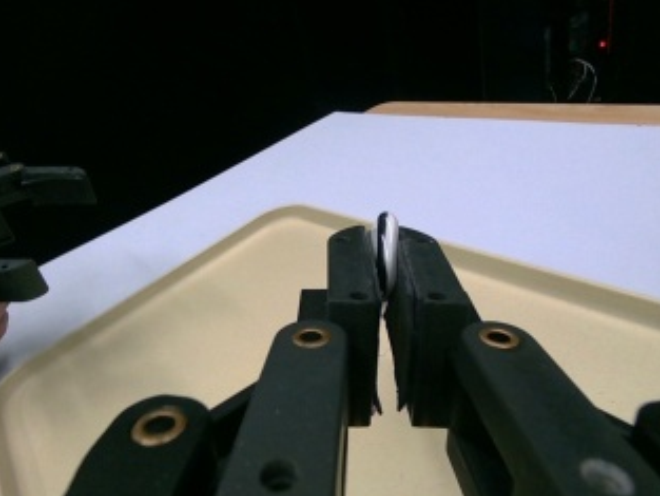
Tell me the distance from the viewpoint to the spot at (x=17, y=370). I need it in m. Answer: Approximately 0.314 m
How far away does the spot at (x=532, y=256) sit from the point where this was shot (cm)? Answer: Approximately 28.0 cm
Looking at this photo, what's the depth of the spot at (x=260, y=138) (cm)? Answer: Approximately 115.1 cm
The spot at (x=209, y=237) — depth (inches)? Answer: Approximately 17.2 in
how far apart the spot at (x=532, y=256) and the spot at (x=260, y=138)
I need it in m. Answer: Approximately 0.963 m
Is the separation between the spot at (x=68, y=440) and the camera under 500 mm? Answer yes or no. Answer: Yes
